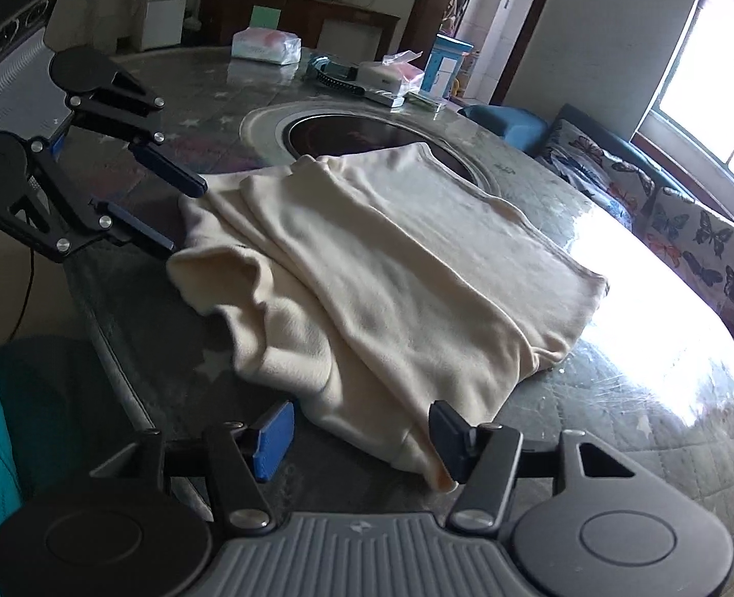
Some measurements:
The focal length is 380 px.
camera depth of pixel <655, 127> (mm) = 1817
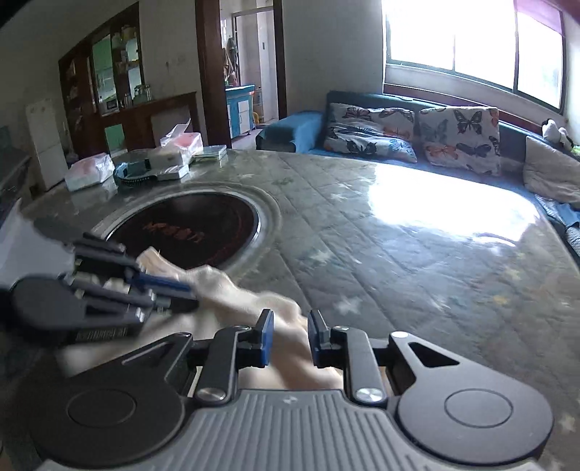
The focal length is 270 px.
camera depth of pixel <334, 263> (mm) = 272
